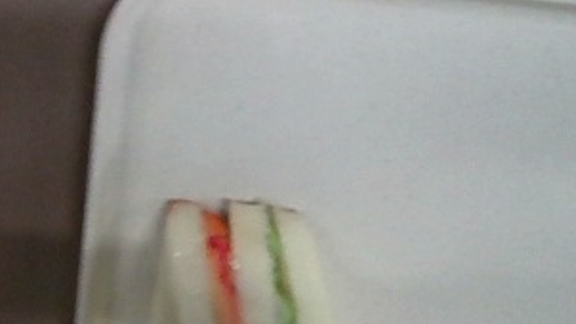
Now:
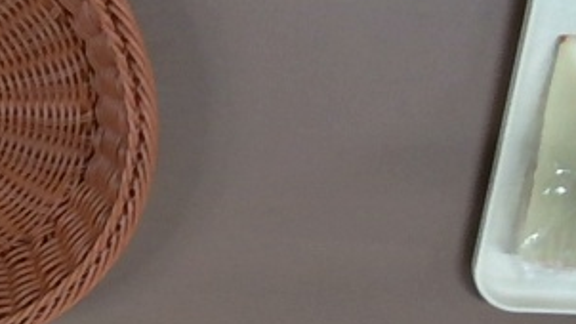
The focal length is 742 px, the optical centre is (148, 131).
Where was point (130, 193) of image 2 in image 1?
out of view
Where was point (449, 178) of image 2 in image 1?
out of view
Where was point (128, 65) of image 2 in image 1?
out of view
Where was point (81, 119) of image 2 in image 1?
out of view
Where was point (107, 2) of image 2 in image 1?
out of view
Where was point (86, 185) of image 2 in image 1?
out of view
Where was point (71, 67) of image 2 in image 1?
out of view
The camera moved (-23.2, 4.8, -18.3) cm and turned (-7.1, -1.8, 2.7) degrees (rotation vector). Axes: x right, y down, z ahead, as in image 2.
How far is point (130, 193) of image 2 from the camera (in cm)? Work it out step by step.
Same point in image 1: out of view, so can't triangulate
Estimated depth ≈ 40.9 cm
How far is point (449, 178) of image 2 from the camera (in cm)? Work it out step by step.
Same point in image 1: out of view, so can't triangulate
Estimated depth ≈ 47.2 cm
